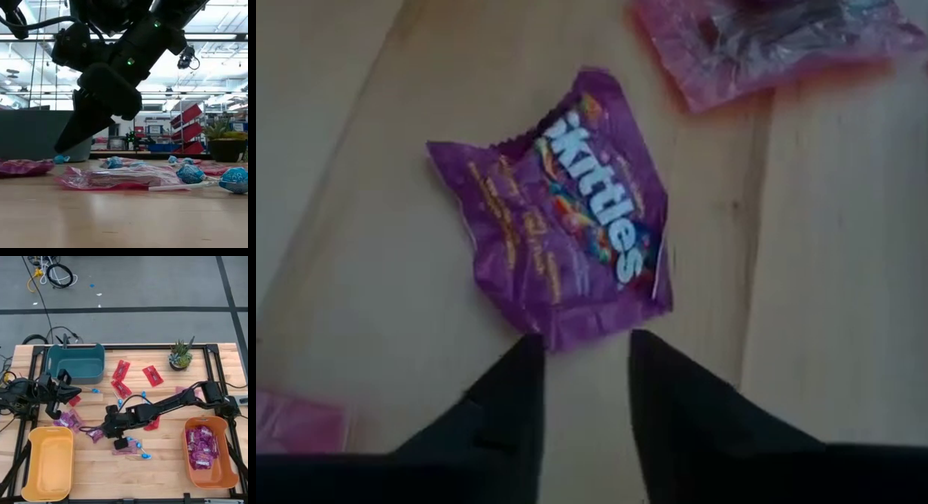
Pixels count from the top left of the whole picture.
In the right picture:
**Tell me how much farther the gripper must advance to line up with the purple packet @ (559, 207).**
Estimated 4.7 centimetres.

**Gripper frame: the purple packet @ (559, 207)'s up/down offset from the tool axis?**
2.2 centimetres up.

